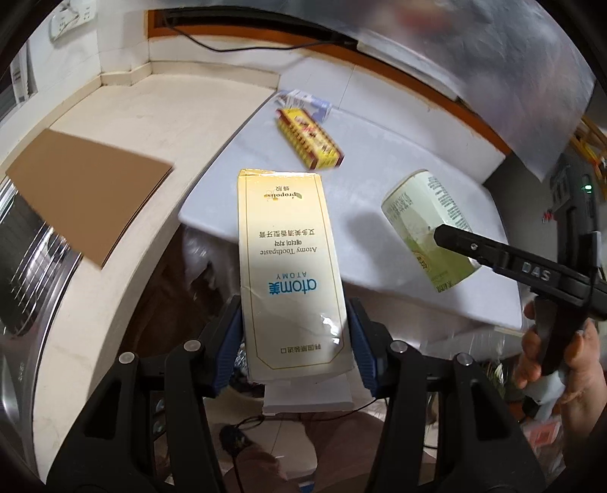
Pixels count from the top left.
Prompt: At what distance from the camera does point (295, 427) appear? Answer in centimeters.
Response: 71.9

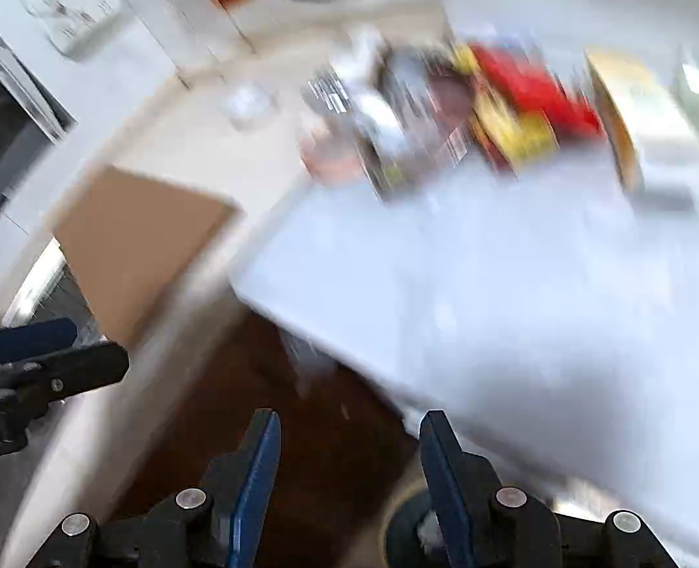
Prompt: At what distance from the camera does point (549, 443) appear? Answer in centimeters.
Response: 16.3

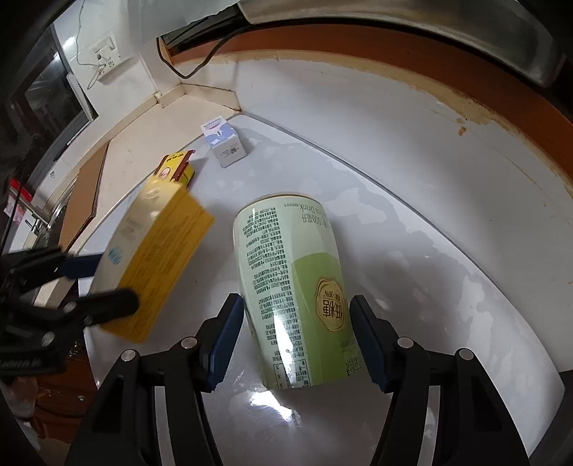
Prompt: At what distance from the camera does point (375, 236) appear? Answer in centimeters.
Response: 17.7

